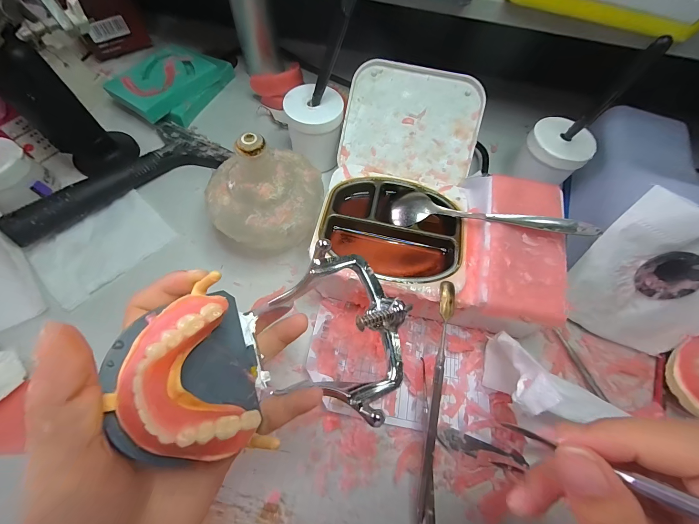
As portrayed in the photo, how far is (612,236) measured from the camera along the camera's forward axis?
0.21m

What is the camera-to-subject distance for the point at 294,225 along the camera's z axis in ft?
0.75

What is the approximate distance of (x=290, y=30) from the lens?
35.7 cm

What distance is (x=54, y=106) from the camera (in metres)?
0.25

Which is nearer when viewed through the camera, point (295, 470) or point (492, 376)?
point (295, 470)

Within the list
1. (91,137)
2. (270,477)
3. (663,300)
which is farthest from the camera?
(91,137)

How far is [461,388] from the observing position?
23.3 centimetres

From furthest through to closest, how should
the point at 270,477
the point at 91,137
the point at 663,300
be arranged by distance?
the point at 91,137 → the point at 663,300 → the point at 270,477

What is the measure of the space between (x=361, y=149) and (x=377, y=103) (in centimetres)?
4.4

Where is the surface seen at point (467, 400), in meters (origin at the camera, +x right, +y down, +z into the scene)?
(0.091, 0.107, 0.228)

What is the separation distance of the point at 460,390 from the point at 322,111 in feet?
0.87

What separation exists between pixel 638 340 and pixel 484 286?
0.16 m

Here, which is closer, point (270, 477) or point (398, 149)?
point (270, 477)

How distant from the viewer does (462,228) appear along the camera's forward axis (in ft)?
0.77

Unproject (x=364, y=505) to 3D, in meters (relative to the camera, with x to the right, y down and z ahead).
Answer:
(0.010, 0.163, 0.198)

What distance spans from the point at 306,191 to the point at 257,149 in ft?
0.17

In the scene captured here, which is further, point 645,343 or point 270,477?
point 645,343

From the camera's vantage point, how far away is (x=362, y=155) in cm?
28.5

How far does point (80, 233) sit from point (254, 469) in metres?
0.26

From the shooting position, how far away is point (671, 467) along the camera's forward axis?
3.40 inches

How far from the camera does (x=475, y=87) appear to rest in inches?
10.49

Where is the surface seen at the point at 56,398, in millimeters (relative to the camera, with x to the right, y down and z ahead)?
(-92, 43, 93)

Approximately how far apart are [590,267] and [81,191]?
42.8cm
